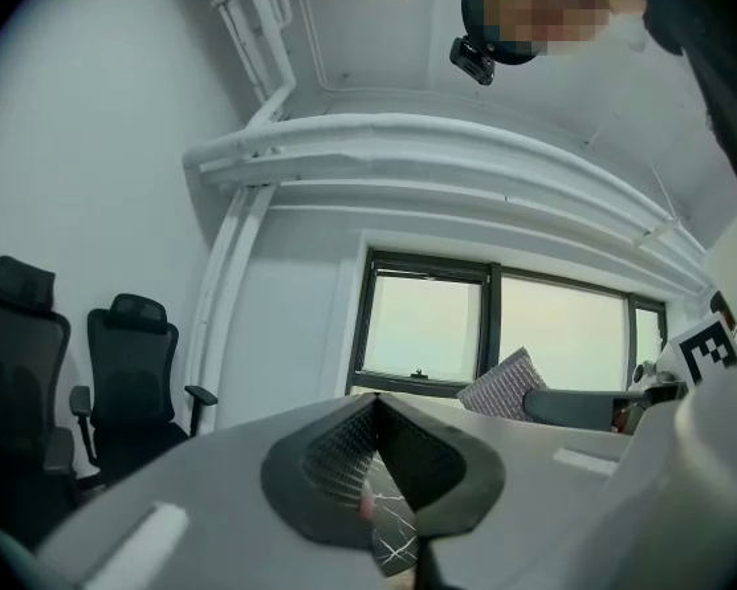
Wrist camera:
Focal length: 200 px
Question: Estimate depth: the point at column 332, row 178. Round it. Spell it out.
Answer: ninety-seven centimetres

Question: Estimate depth: the point at column 546, row 186. Round it. Spell it out.
Answer: seventy-four centimetres

Question: Estimate depth: the point at column 446, row 272. Round it. Spell it out.
Answer: one hundred thirty-two centimetres

